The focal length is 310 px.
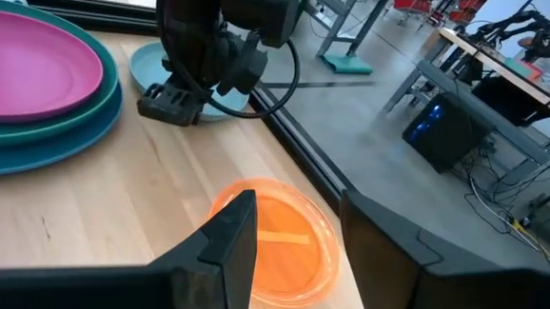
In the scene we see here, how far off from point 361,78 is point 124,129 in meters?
3.65

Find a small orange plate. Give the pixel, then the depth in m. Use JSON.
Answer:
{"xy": [281, 241], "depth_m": 0.349}

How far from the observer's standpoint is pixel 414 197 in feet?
7.79

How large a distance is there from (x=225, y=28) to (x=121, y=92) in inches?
6.02

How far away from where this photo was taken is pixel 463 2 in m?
4.26

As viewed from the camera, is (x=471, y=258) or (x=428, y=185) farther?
(x=428, y=185)

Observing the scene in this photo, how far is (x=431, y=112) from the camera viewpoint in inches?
115.57

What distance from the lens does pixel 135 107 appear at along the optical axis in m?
0.40

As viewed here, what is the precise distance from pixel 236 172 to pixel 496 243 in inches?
108.49

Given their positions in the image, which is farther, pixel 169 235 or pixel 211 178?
pixel 211 178

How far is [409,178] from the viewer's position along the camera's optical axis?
254.5cm

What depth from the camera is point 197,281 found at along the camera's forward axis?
47 mm

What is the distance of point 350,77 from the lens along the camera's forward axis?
11.719 feet

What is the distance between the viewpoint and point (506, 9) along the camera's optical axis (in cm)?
378.7

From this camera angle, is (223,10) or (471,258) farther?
(223,10)

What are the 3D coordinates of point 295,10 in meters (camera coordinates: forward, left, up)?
(0.293, -0.019, 0.135)

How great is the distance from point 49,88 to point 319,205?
1.120 feet

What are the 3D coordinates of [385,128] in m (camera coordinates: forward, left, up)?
(3.010, -1.064, 0.246)
